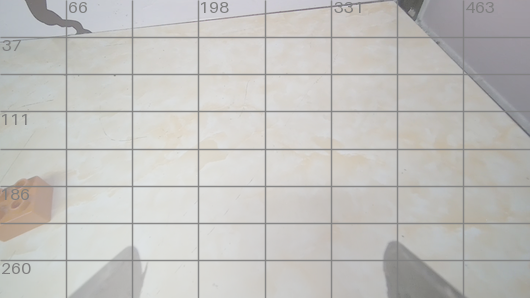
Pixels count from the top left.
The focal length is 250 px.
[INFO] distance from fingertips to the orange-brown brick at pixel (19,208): 197 mm
